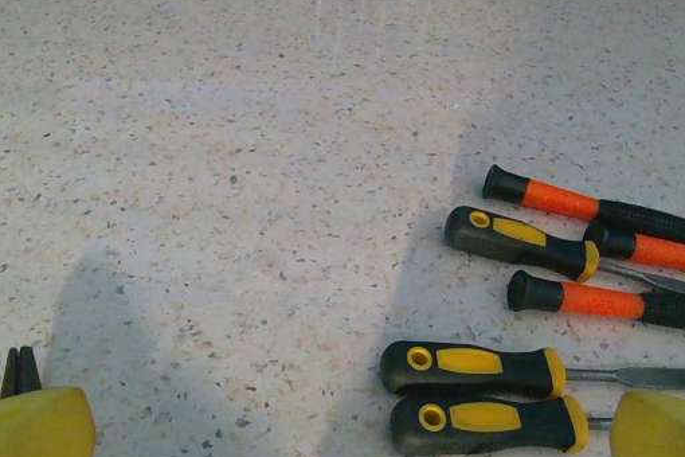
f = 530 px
| jaw tip to the orange-and-black screwdriver at (x=505, y=187) distance | 16 centimeters. |
| sideways offset of the black-and-yellow screwdriver handle at (x=484, y=234) from fingertips | 5 centimeters to the right. |
| the black-and-yellow screwdriver handle at (x=484, y=234) ahead of fingertips along the gripper's axis | 12 centimeters. |
